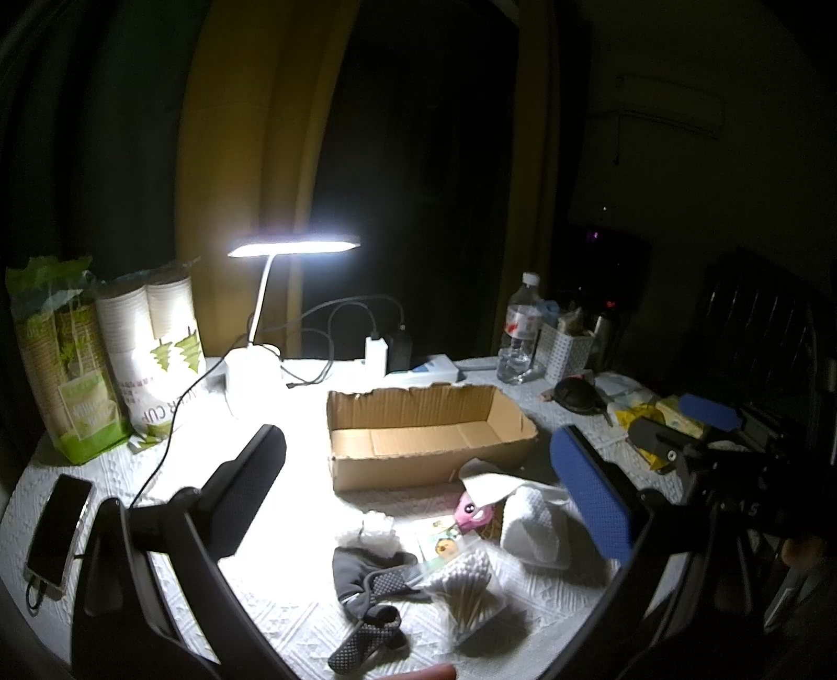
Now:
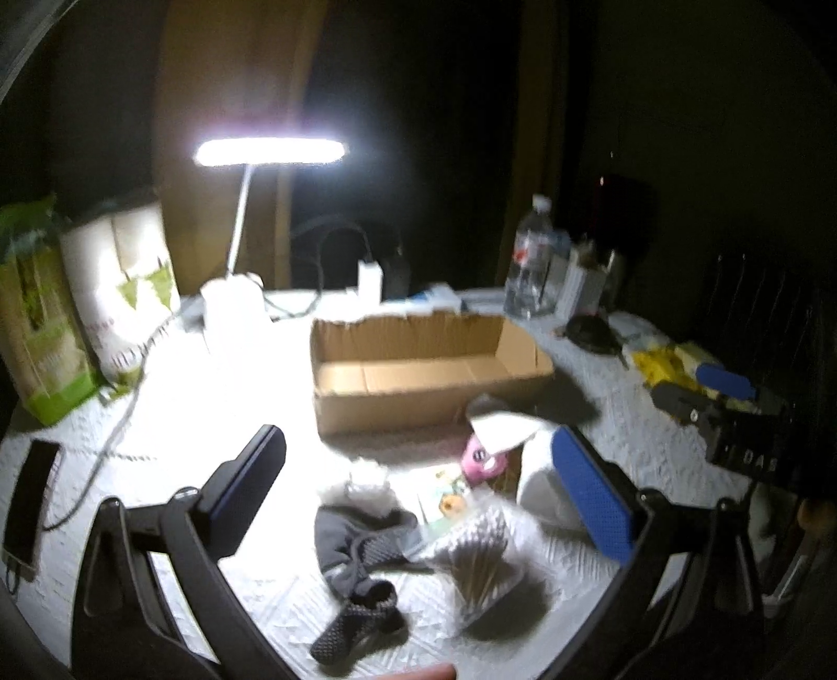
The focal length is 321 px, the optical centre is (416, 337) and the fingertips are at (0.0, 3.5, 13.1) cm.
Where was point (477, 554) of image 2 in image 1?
[465, 585]
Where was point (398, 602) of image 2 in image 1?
[401, 624]
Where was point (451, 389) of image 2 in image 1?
[447, 454]
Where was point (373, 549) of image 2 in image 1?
[381, 582]
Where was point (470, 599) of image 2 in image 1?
[460, 621]
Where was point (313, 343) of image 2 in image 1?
[328, 412]
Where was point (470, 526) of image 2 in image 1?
[459, 563]
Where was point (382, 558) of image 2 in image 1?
[388, 590]
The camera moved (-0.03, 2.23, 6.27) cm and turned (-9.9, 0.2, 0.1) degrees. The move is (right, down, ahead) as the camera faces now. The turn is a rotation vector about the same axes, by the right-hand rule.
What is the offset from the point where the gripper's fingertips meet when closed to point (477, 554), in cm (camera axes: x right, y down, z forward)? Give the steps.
In image 1: (465, 585)
Lens distortion: too large to triangulate
Estimated depth ≈ 17.8 cm
Right of the camera ≈ 4.1 cm
Down from the camera ≈ 14.7 cm
From the fingertips = (right, down, depth) - fingertips = (4.1, 14.7, 17.8) - (0.0, 3.5, 13.1) = (4.1, 11.2, 4.7) cm
Is that point where the fingertips would close? no
